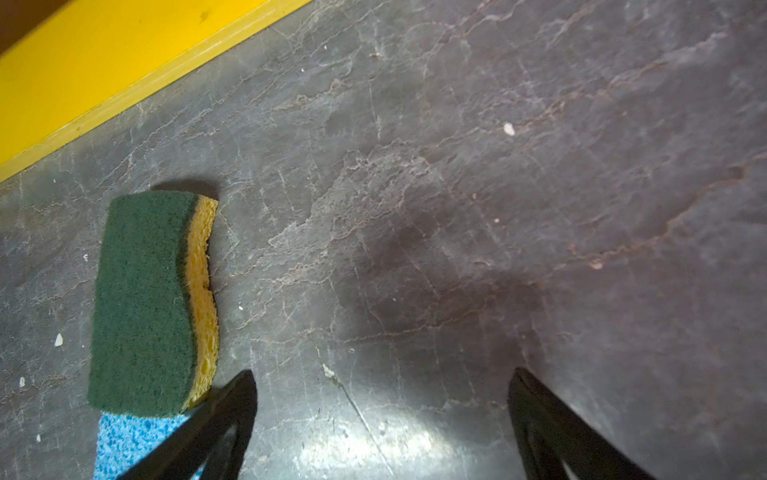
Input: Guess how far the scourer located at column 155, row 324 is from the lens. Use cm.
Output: Depth: 14.1 cm.
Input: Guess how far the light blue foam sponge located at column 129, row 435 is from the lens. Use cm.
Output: Depth: 14.7 cm.
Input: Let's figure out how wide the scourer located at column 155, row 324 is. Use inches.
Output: Approximately 2.6 in.
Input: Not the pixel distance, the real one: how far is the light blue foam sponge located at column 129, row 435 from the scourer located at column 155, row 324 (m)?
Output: Best guess: 0.063 m.
